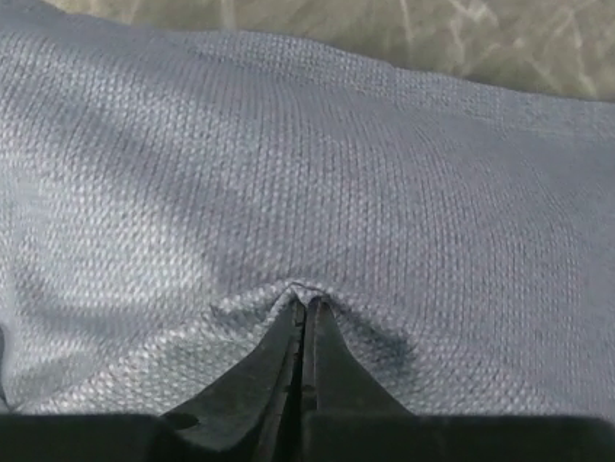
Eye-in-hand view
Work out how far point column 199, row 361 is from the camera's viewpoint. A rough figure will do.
158 mm
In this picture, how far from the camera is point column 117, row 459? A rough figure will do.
32 mm
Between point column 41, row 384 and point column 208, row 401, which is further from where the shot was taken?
Point column 41, row 384
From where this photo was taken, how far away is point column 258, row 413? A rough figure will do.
77 mm
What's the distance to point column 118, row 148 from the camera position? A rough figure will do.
184 mm
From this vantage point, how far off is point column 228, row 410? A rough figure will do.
79 mm
